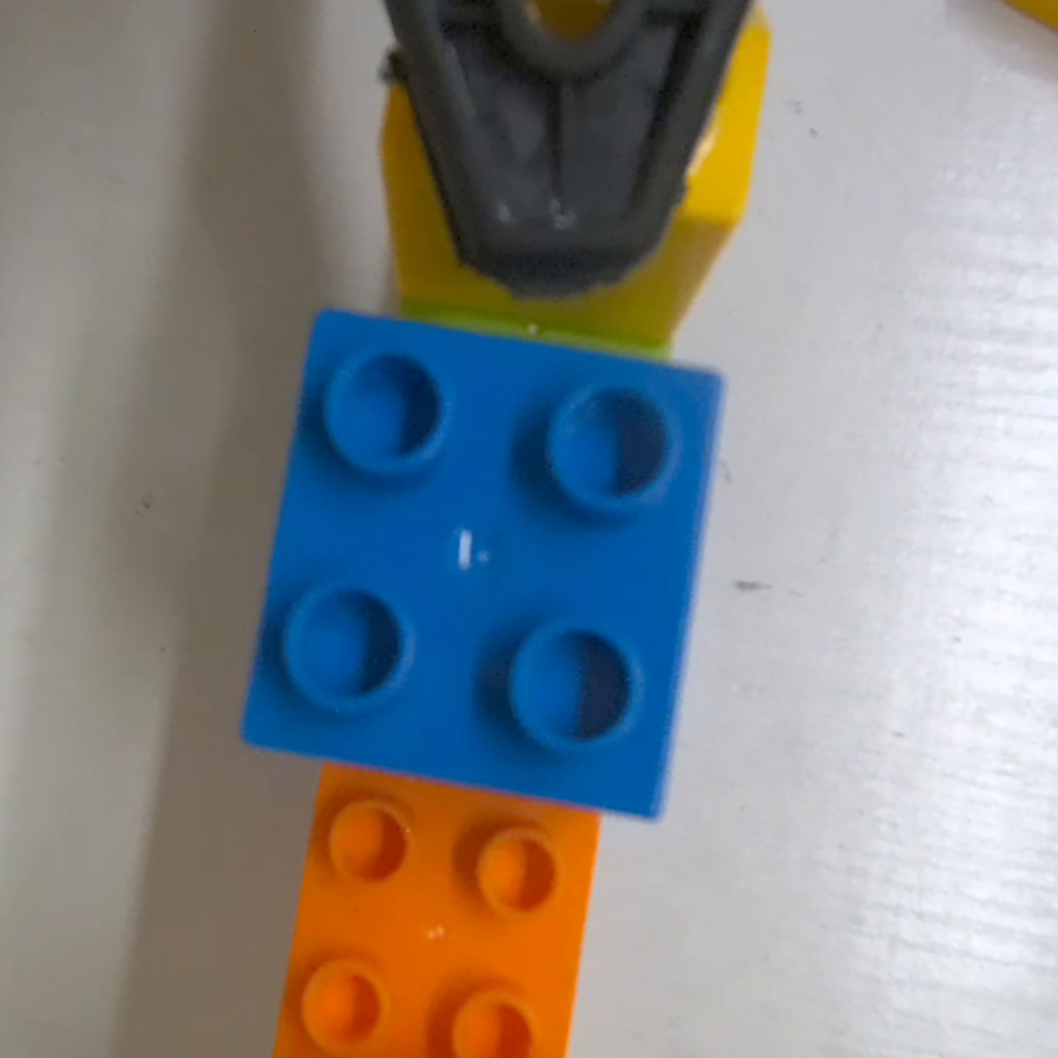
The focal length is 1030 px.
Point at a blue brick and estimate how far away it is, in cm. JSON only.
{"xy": [501, 469], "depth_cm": 9.1}
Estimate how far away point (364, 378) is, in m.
0.09
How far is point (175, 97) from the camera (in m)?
0.18
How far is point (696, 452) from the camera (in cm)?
9.0
